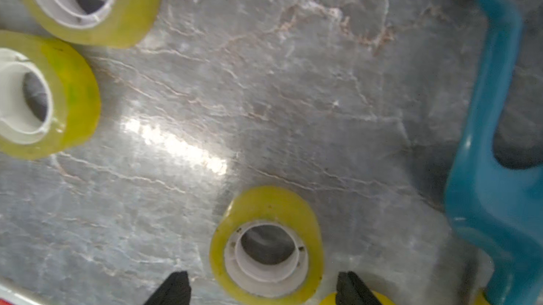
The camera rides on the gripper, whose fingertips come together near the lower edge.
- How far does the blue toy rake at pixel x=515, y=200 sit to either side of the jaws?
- I'd say 8.4 cm to the right.
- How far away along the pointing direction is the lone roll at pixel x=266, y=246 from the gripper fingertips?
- About 2.6 cm, forward only.
